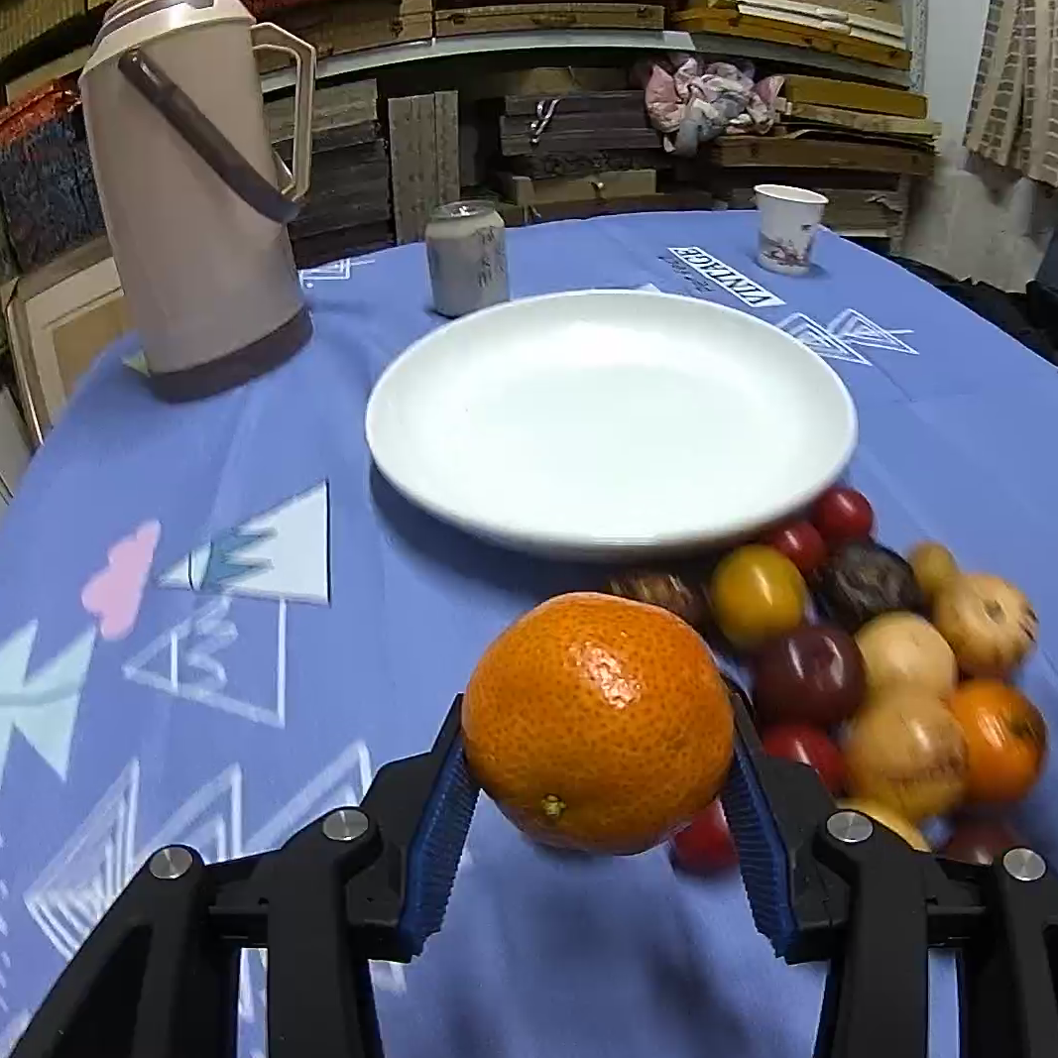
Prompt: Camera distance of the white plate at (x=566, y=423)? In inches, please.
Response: 13.1

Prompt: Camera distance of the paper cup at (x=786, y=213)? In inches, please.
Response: 19.9

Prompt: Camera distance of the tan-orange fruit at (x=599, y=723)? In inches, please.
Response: 3.4

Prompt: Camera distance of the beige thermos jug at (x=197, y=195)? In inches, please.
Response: 12.0

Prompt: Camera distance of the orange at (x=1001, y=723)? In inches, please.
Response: 6.3

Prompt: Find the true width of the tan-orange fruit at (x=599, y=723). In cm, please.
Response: 4.3

